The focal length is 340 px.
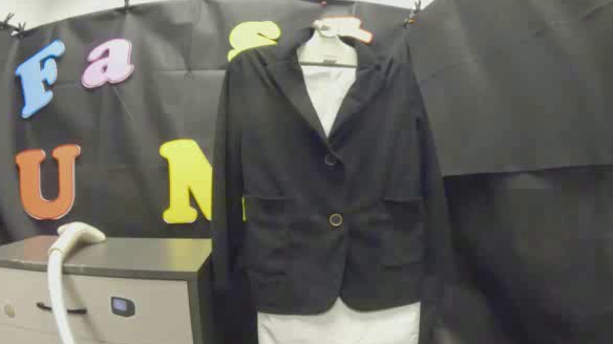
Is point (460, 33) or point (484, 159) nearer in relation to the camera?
point (484, 159)

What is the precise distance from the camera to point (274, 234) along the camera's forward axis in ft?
1.836

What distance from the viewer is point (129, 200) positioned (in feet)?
3.305

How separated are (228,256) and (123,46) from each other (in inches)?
39.63

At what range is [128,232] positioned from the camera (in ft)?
3.277

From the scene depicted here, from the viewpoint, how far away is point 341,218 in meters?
0.579

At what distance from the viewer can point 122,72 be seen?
102.4 cm

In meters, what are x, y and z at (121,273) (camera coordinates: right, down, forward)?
(-0.293, 0.170, 0.450)

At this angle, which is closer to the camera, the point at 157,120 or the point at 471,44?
the point at 471,44

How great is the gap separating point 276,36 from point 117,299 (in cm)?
108.7

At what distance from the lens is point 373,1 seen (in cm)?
126.4

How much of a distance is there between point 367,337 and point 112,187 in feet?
3.082

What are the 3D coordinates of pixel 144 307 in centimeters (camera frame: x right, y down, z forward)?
(-25.8, 23.5, 44.6)

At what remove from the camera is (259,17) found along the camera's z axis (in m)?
1.147

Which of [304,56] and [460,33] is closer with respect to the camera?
[304,56]

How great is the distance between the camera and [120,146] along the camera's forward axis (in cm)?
101.3

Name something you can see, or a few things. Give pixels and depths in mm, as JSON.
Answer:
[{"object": "black jacket", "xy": [325, 180], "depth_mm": 596}, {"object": "grey cabinet", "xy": [114, 305], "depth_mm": 440}, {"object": "white shirt", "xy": [339, 341], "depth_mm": 522}]

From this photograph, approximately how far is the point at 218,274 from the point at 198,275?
3.77 inches
